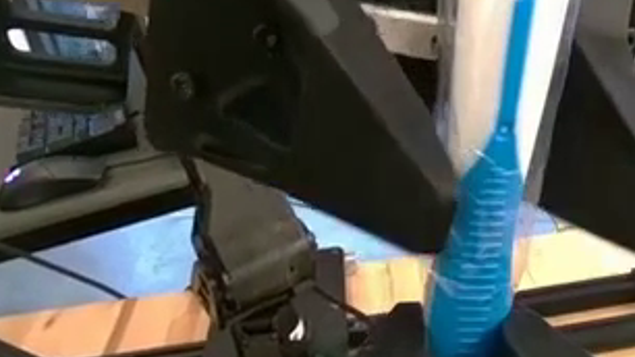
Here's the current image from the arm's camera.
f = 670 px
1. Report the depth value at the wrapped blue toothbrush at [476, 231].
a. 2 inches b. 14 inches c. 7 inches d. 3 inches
d
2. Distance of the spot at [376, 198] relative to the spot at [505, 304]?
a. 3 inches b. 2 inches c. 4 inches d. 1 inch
d
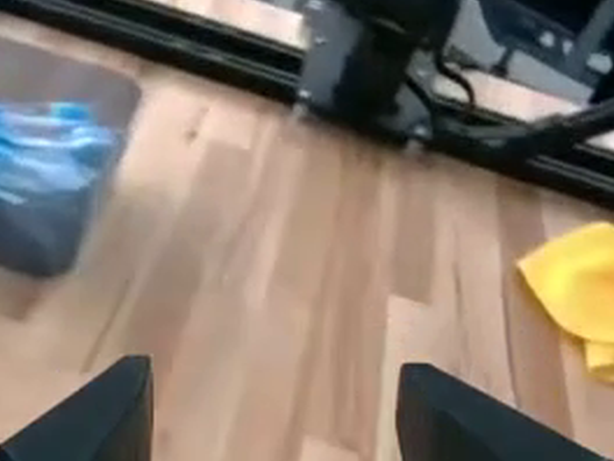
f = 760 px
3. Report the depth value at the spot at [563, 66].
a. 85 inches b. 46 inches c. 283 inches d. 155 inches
a
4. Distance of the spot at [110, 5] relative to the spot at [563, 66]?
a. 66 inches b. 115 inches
a
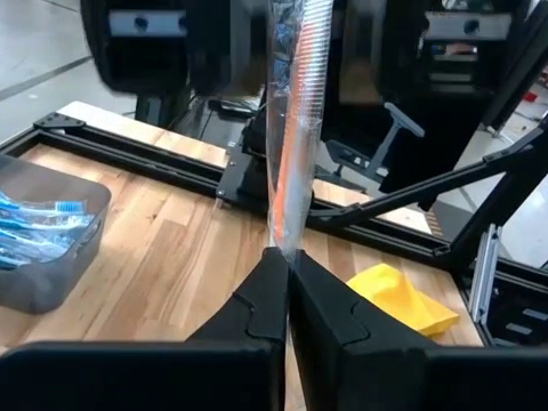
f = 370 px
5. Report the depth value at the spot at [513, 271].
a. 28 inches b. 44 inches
a
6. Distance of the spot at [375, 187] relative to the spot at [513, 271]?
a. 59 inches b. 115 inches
a
